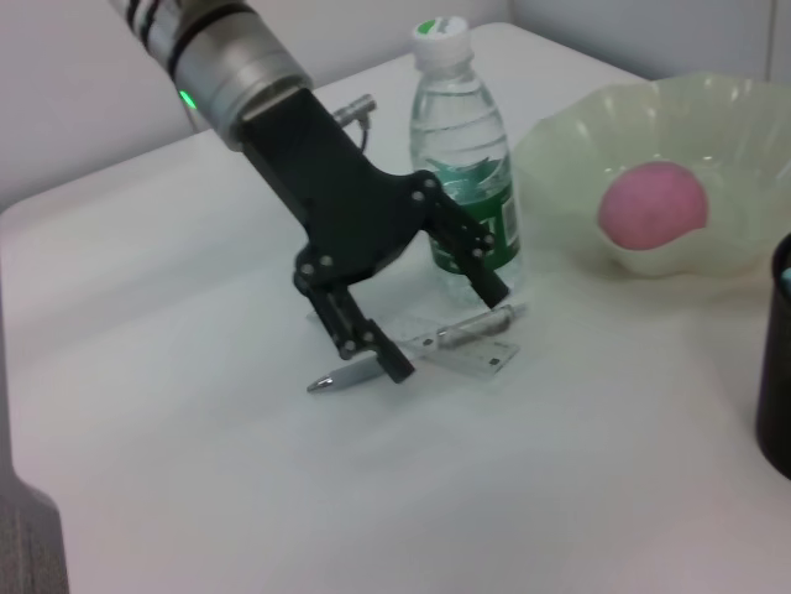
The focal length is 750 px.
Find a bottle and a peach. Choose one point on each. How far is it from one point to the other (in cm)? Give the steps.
Bottle: at (464, 160), depth ≈ 44.1 cm
Peach: at (653, 206), depth ≈ 46.4 cm
Difference across the image ≈ 12.1 cm
Depth difference = 46.4 − 44.1 = 2.3 cm
Straight-line distance = √(difference across the image² + depth difference²) = √(12.1² + 2.3²) = 12.3 cm
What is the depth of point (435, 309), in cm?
51.1
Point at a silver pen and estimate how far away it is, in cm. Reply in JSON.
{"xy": [340, 378], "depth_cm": 46.6}
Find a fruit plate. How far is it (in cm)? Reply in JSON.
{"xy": [742, 104], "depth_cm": 54.3}
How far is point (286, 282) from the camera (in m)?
0.572
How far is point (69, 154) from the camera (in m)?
0.800
